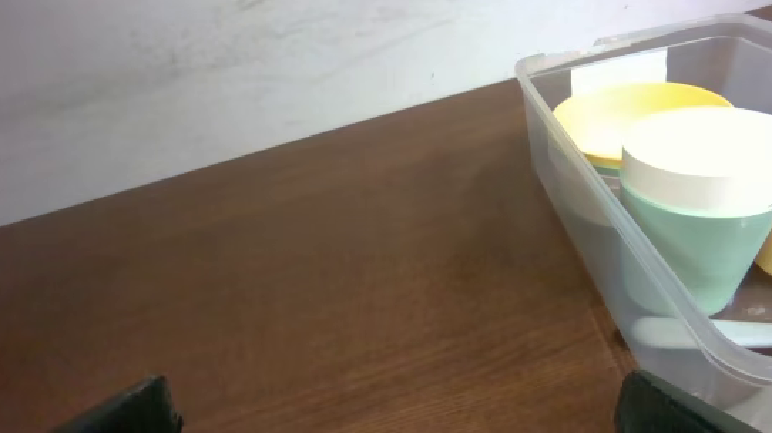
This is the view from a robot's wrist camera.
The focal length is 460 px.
claw alignment to the container at (734, 54) - right 27.0 centimetres, up 4.0 centimetres
end effector to the container at (734, 54) axial - 32.9 centimetres
fingertip-to-white bowl at (711, 155) displacement - right 15.2 centimetres, up 0.8 centimetres, forward 14.9 centimetres
lateral correction for the yellow bowl at (597, 114) - right
the green cup horizontal side vs hand - right
the green cup depth from viewpoint - 22.6 centimetres
